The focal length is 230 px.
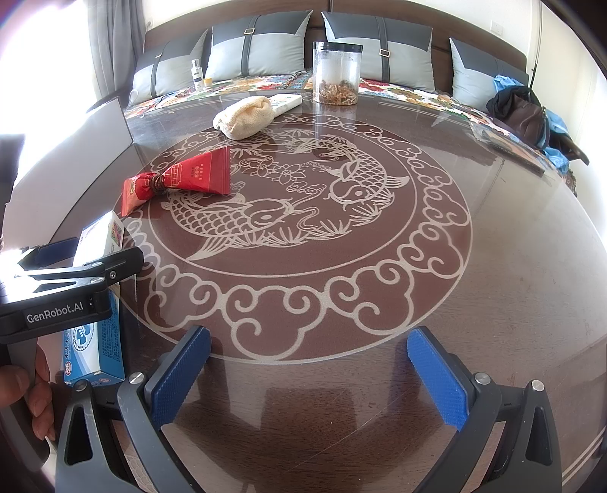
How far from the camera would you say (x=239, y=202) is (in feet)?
0.579

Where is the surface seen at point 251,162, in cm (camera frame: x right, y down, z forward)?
(-5.6, -9.7, 21.3)

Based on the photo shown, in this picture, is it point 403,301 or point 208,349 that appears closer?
point 208,349

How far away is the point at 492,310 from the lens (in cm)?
11.8

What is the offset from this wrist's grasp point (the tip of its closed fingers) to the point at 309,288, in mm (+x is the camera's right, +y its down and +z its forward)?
(0, -21, 3)

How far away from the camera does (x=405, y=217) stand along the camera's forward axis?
16.7cm

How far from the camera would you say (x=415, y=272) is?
13.8cm

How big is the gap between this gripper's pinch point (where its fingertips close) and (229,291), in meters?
0.050

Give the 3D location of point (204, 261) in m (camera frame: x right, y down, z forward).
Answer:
(-0.067, 0.001, 0.143)

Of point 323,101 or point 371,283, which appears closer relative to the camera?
point 371,283

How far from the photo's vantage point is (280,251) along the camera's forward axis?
0.147 metres

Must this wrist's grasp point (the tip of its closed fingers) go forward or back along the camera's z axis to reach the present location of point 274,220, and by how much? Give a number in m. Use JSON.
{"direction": "forward", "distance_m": 0.034}

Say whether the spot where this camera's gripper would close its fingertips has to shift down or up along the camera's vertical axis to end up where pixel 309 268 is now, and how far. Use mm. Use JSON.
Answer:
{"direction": "up", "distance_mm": 32}

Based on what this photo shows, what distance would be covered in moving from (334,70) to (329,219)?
0.317 m

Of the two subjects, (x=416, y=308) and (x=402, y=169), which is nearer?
(x=416, y=308)

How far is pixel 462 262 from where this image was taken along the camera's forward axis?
0.465 ft

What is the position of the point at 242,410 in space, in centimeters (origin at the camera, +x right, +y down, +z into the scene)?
(-3.1, 7.2, 9.2)

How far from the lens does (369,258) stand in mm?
144

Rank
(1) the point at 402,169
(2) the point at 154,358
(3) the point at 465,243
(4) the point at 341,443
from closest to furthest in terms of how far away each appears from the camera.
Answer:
(4) the point at 341,443 < (2) the point at 154,358 < (3) the point at 465,243 < (1) the point at 402,169

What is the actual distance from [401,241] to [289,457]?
0.146 meters

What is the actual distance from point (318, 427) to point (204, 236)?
5.53 inches

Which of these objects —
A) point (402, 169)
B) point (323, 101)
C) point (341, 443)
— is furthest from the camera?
point (323, 101)

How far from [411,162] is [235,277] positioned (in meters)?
0.210

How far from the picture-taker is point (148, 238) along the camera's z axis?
156mm

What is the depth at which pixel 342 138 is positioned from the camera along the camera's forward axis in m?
0.247

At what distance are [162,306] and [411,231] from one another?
17.6 centimetres

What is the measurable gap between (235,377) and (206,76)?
1385 mm
